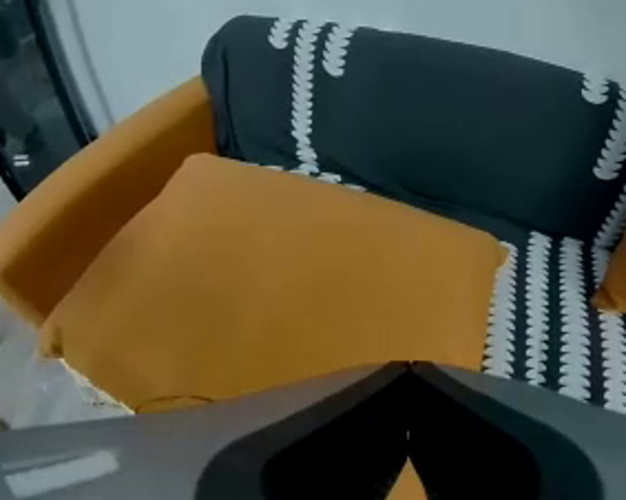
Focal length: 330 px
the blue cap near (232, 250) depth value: not found
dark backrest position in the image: (443, 129)
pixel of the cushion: (262, 282)
